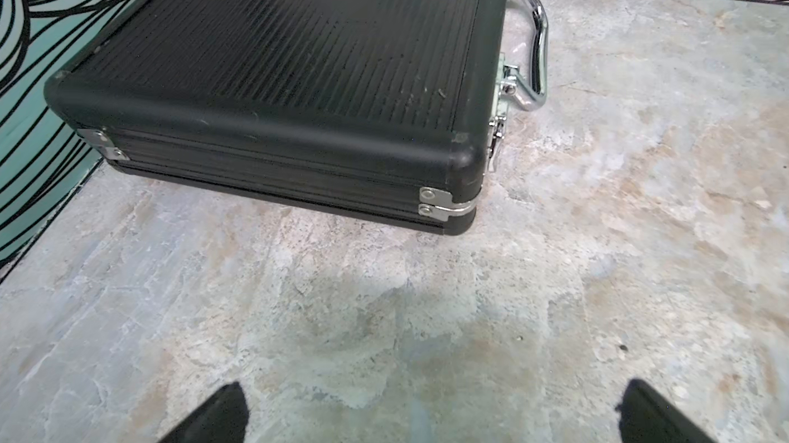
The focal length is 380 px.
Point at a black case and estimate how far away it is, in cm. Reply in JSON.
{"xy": [295, 72], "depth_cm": 19.1}
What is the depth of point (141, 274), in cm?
19.8
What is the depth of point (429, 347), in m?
0.175
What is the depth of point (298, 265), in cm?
19.8
